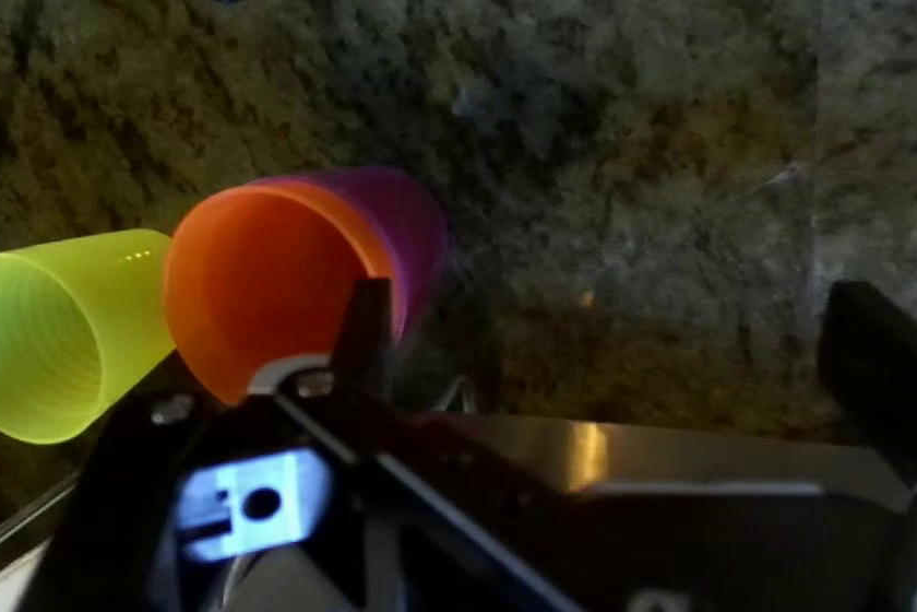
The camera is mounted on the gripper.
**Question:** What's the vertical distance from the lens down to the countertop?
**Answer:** 31.2 cm.

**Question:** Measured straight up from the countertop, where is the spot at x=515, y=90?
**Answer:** 0.0 cm.

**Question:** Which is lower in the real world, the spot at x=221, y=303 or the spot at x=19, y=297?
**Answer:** The spot at x=19, y=297.

